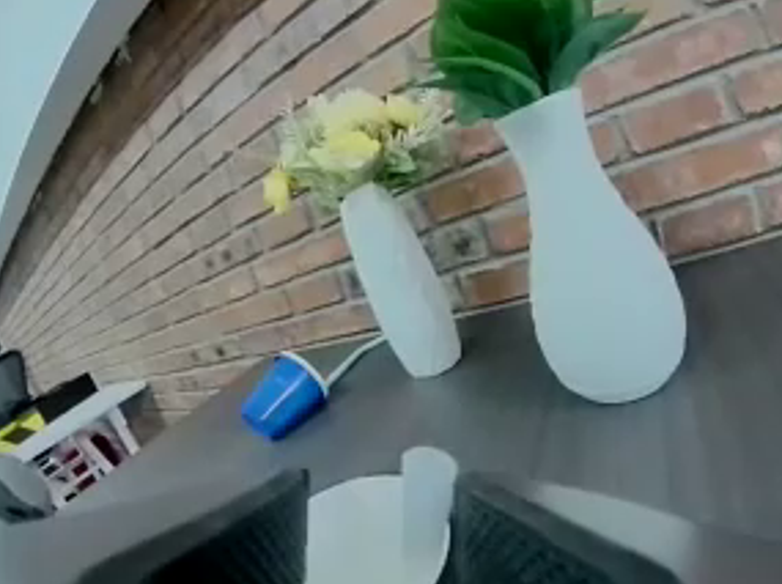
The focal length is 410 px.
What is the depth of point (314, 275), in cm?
66.8
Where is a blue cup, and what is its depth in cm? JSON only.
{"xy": [292, 393], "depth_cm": 43.6}
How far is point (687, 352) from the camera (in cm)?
26.5
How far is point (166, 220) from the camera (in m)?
0.822
